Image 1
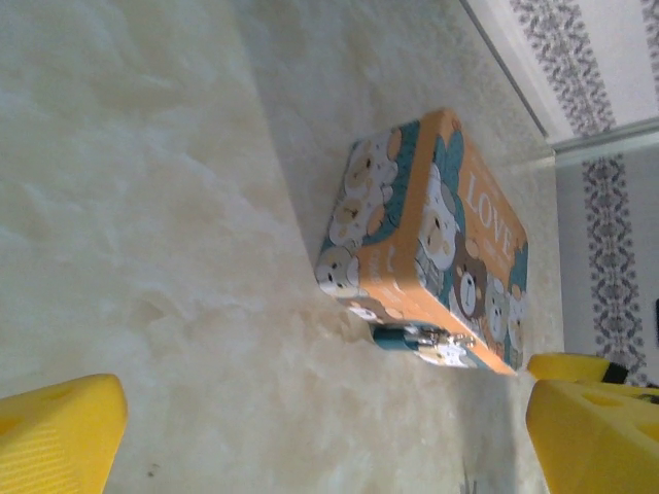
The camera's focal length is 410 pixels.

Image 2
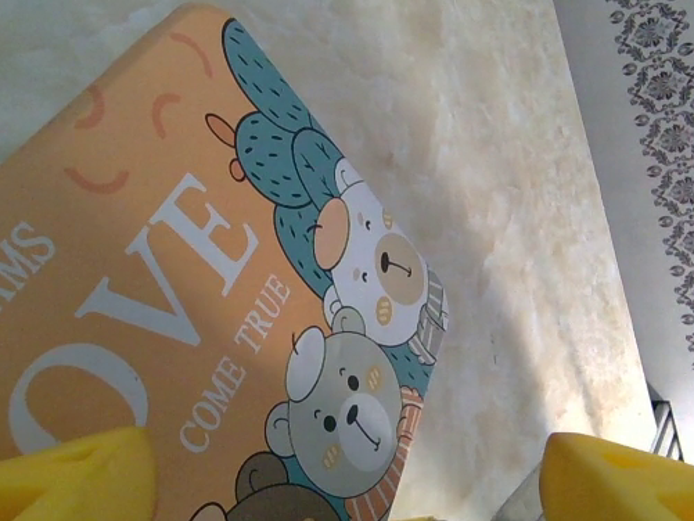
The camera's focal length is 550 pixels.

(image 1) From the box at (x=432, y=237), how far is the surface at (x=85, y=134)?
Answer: 17.3 cm.
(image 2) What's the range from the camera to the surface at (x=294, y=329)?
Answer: 13.6 cm.
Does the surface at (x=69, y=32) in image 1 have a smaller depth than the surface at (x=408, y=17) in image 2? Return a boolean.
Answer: True
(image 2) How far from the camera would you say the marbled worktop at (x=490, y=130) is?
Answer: 41.3 cm.
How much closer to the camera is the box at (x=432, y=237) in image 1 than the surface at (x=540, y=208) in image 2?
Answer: 24.1 cm.
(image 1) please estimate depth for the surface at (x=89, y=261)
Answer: 16.1 cm.
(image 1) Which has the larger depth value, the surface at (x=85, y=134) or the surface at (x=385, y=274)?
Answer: The surface at (x=385, y=274).
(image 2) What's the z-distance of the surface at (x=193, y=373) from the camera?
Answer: 11.3 cm.
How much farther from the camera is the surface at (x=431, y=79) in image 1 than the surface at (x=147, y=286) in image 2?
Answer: 30.8 cm.
